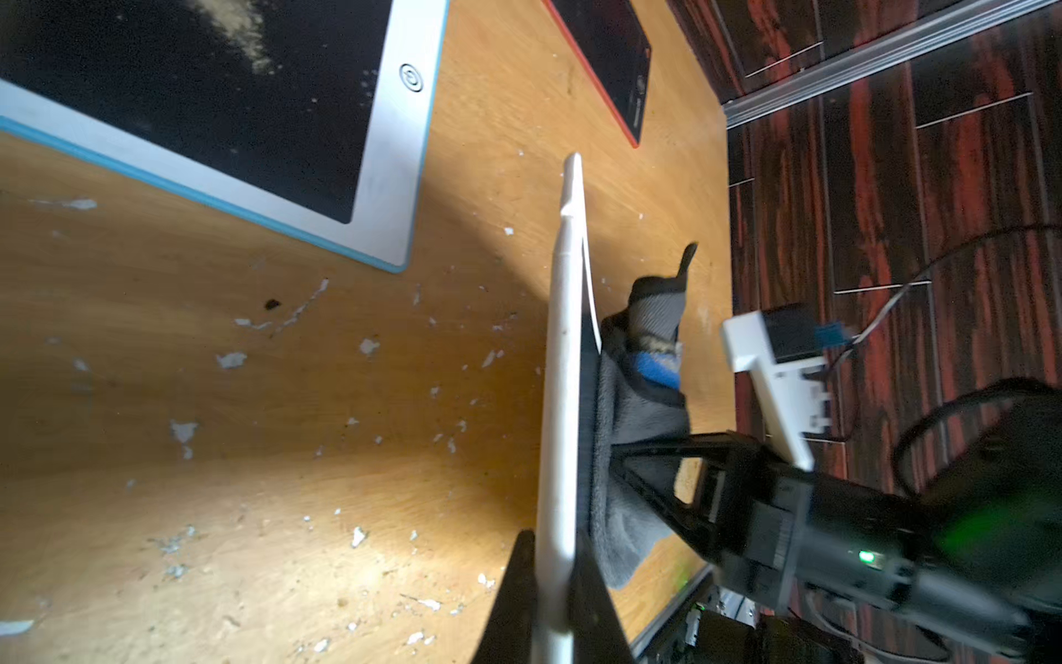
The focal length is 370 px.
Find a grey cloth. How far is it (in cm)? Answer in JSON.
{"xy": [639, 406], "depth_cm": 22.6}
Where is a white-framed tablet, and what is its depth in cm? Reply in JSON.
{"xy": [256, 104], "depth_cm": 14.4}
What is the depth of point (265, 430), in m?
0.143
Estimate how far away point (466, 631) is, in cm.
20.8
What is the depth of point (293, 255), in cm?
15.3
